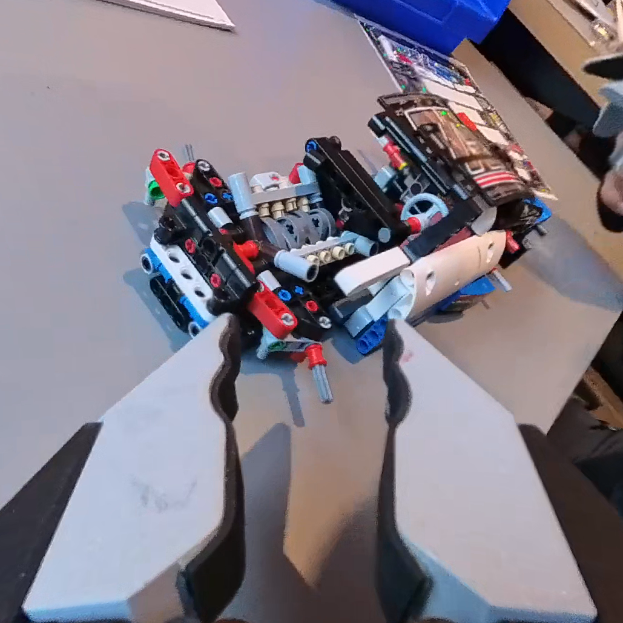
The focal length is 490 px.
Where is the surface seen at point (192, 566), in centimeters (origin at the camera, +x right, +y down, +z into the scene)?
(-1.7, 3.6, 6.4)

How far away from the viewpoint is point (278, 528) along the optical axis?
0.510 ft

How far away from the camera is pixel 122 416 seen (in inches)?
3.64

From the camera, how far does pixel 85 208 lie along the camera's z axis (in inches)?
7.71

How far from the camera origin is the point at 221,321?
0.417ft

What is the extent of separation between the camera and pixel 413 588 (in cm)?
6.6

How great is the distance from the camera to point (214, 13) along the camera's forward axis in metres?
0.339

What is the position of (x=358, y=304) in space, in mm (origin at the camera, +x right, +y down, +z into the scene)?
(20, -1, 209)

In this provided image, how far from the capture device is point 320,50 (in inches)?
15.77

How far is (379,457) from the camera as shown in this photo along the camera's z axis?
0.638ft

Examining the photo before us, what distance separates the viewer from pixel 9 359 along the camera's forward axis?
5.76 inches
